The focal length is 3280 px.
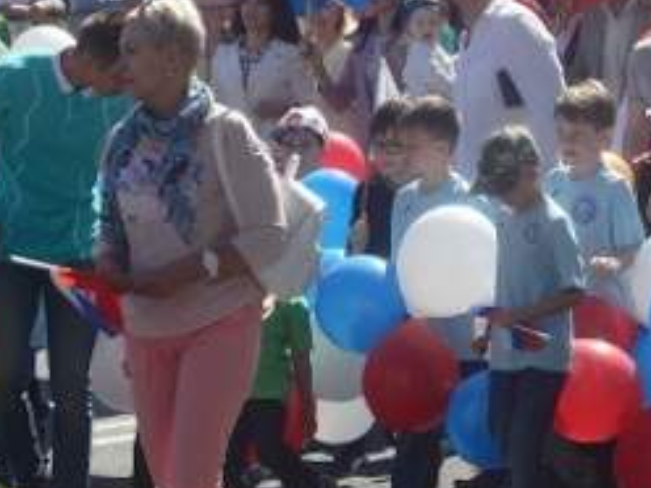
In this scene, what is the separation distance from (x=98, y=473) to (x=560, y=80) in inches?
89.6

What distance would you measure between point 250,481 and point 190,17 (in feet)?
9.49

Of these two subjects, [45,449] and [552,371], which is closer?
[552,371]

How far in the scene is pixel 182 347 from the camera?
8.81 meters

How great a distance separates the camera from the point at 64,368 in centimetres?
1051

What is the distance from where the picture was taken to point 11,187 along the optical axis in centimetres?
1054

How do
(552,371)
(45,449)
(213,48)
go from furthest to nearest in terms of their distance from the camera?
(213,48) → (45,449) → (552,371)

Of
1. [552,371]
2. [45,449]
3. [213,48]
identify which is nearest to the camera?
[552,371]

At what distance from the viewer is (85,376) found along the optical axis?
34.6 ft

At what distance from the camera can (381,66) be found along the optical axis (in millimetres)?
13951

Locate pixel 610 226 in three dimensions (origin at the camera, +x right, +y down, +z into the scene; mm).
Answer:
(947, -57, 10930)

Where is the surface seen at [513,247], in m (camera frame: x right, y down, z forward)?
(0.58, 0.01, 10.24)

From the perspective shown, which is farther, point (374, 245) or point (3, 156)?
point (374, 245)

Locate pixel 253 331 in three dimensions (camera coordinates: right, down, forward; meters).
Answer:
(-0.20, 0.24, 8.89)

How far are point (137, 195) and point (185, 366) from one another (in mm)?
473

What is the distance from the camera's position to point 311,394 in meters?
10.8

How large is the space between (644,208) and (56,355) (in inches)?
127

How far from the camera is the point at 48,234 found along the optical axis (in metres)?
10.5

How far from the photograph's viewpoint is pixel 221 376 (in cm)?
878

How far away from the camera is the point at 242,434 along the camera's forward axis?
10671 millimetres

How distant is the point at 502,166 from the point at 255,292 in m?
1.63

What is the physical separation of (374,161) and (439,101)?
851mm
